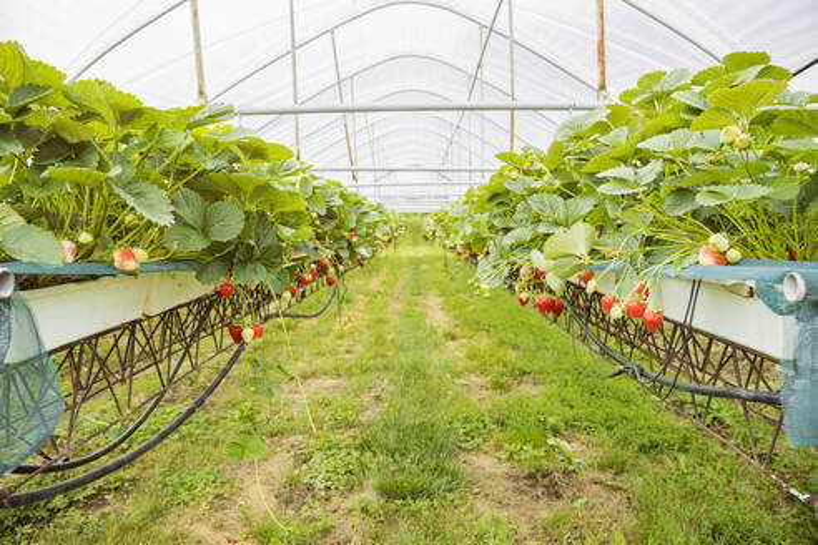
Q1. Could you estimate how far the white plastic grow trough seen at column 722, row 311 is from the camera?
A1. 145 cm.

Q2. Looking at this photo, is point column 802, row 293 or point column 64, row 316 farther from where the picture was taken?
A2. Point column 64, row 316.

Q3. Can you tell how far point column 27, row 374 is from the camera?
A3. 112 cm.

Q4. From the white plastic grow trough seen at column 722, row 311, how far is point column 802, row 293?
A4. 49 cm.

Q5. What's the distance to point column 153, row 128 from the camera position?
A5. 151 cm.

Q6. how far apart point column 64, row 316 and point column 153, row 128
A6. 58 cm.

